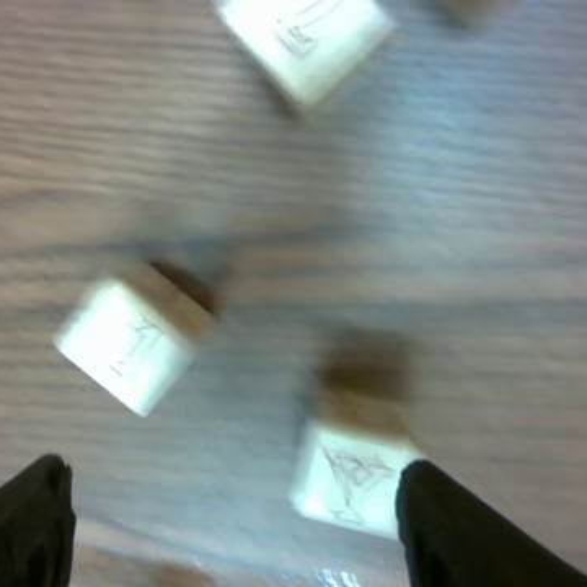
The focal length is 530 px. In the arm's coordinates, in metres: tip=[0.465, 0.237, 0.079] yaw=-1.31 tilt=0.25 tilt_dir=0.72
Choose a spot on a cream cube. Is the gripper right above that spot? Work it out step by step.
Cream cube: at (359, 450)
Spot straight below the gripper: (277, 346)
Offset right in the picture ≈ 0.025 m
Offset up in the picture ≈ -0.019 m
Picture right, in the arm's axes = (cos(yaw), sin(yaw)) = (cos(-1.31), sin(-1.31)) = (0.258, -0.966)
Picture up, in the arm's axes = (-sin(yaw), cos(yaw)) = (0.966, 0.258)
Move = offset right * picture right + offset up * picture up = 0.025 * (0.258, -0.966) + (-0.019) * (0.966, 0.258) = (-0.012, -0.029) m
Target = tip + move = (0.465, 0.237) + (-0.012, -0.029) = (0.453, 0.208) m
Distance to move = sqrt((-0.012)^2 + (-0.029)^2) = 0.031 m
Lined up (within 0.02 m)? 0.031 >= 0.02, so no
